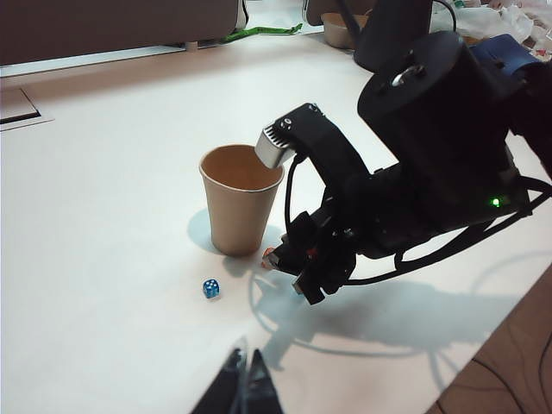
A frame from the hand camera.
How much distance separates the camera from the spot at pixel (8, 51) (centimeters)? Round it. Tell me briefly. From the lens, the spot at pixel (8, 51) is about 56 cm away.
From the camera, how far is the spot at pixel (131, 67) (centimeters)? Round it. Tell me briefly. From the viewpoint of this photo, the spot at pixel (131, 67) is 68 cm away.
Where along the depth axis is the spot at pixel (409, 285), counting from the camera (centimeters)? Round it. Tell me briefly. Looking through the camera, the spot at pixel (409, 285) is about 40 cm away.
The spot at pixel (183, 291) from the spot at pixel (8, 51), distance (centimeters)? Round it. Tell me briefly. distance from the spot at pixel (183, 291) to the spot at pixel (8, 51) is roughly 48 cm
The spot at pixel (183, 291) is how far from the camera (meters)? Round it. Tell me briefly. The camera is separated from the spot at pixel (183, 291) by 0.35 m.
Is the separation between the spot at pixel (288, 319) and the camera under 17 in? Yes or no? Yes
